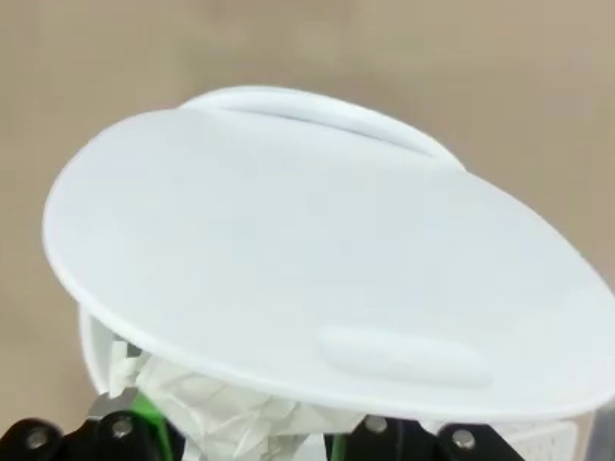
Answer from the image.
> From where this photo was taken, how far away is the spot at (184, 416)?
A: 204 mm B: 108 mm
B
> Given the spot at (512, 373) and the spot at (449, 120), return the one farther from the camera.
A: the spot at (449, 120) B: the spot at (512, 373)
A
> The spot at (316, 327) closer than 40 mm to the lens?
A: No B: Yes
A
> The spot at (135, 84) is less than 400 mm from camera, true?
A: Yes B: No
A
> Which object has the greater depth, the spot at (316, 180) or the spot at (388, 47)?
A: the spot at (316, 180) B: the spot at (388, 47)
B
